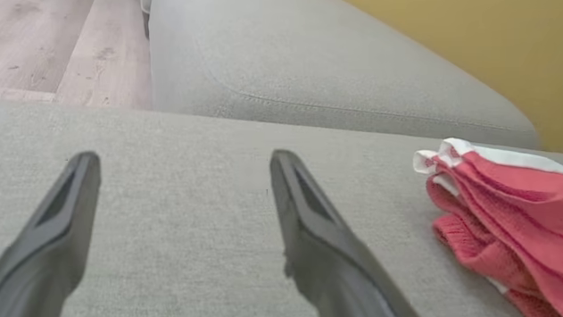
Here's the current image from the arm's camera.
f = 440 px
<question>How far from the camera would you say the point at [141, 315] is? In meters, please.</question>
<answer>approximately 0.188 meters</answer>
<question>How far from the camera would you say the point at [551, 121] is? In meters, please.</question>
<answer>approximately 0.803 meters</answer>
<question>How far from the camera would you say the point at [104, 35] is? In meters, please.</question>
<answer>approximately 1.576 meters</answer>
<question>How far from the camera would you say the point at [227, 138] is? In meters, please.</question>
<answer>approximately 0.363 meters</answer>
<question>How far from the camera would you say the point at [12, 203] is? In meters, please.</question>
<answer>approximately 0.219 meters</answer>
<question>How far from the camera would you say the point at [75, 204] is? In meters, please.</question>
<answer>approximately 0.080 meters</answer>
